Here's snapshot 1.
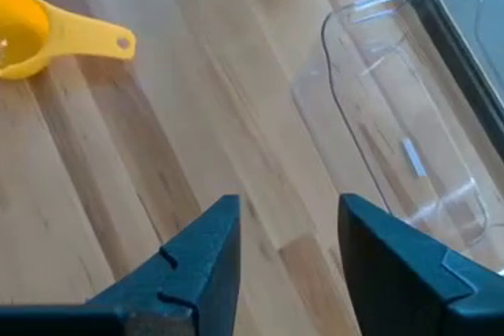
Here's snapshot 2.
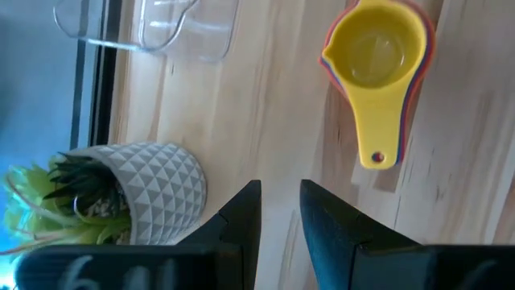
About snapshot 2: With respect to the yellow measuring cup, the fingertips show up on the left side of the frame.
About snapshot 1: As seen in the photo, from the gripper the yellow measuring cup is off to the left.
